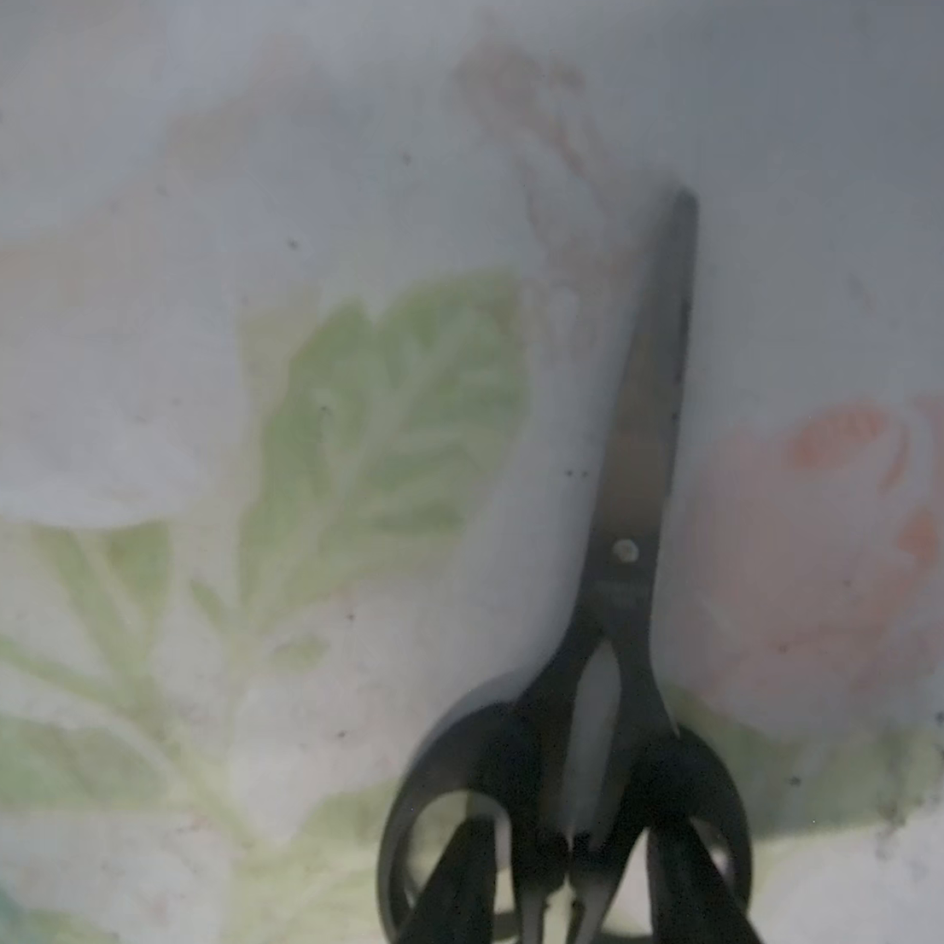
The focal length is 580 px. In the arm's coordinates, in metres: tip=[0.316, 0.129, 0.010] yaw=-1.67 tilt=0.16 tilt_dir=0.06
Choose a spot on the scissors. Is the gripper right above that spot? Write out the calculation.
Scissors: at (494, 755)
Spot straight below the gripper: (555, 830)
Offset right in the image ~ -0.009 m
Offset up in the image ~ 0.019 m
Image right, in the arm's axes = (cos(yaw), sin(yaw)) = (cos(-1.67), sin(-1.67)) = (-0.099, -0.995)
Image up, in the arm's axes = (-sin(yaw), cos(yaw)) = (0.995, -0.099)
Move = offset right * image right + offset up * image up = -0.009 * (-0.099, -0.995) + 0.019 * (0.995, -0.099) = (0.020, 0.007) m
Target = tip + move = (0.316, 0.129) + (0.020, 0.007) = (0.336, 0.136) m
Length of the move = sqrt(0.020**2 + 0.007**2) = 0.021 m
Lined up (within 0.02 m)? 0.021 >= 0.02, so no
